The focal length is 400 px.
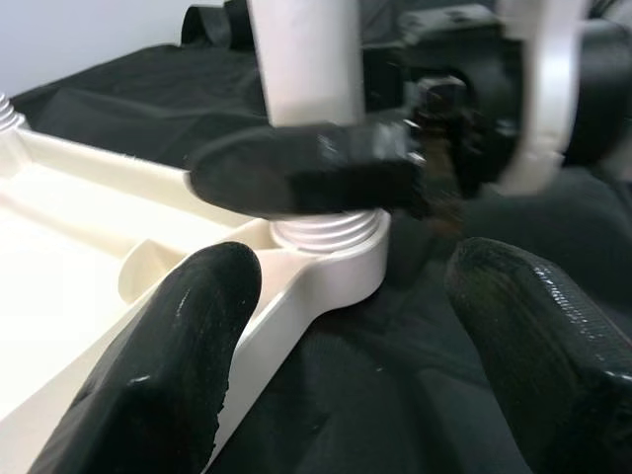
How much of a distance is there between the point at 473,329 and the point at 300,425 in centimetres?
10.2

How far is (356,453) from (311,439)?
1.8 centimetres

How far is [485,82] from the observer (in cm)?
11.0

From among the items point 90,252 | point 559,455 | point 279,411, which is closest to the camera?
point 559,455

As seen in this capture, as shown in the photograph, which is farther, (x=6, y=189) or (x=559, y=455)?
(x=6, y=189)

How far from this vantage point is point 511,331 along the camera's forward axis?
7.2cm

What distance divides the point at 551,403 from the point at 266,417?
0.420ft

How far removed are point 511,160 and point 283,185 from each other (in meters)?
0.068

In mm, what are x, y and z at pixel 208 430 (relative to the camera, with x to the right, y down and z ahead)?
(-19, 34, 69)

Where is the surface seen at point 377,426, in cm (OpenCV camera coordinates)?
(2.2, 7.6, 15.7)

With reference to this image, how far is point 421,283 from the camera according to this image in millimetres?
212

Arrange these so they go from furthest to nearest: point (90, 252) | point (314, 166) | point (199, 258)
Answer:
point (90, 252), point (314, 166), point (199, 258)

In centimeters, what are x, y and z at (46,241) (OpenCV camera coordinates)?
(-17.5, 0.6, 25.6)

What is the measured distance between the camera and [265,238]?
19.2cm

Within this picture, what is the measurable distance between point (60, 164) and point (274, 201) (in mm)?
233

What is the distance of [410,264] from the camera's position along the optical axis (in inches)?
8.82

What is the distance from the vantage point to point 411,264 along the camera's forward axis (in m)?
0.224

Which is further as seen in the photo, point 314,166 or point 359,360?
point 359,360

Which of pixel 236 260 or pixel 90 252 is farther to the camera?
pixel 90 252

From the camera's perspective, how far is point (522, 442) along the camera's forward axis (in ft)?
0.230

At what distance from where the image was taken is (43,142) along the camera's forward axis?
27.7cm

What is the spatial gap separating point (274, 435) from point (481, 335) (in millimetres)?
109

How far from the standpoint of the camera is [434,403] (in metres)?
0.161
